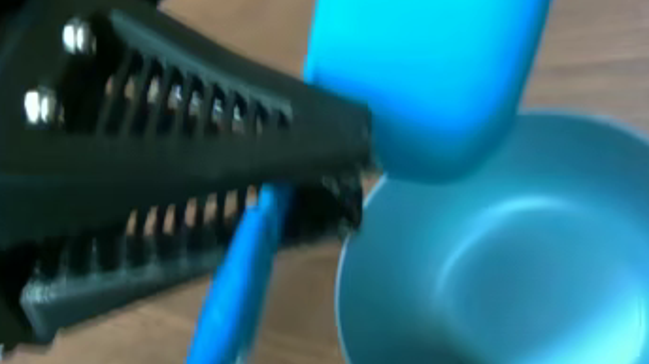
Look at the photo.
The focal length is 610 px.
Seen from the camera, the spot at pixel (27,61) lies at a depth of one hundred eight millimetres.
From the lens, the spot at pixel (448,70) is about one hundred thirty-one millimetres away.
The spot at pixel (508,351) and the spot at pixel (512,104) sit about two hundred twenty-seven millimetres from each other.
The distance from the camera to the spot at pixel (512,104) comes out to one hundred forty millimetres.
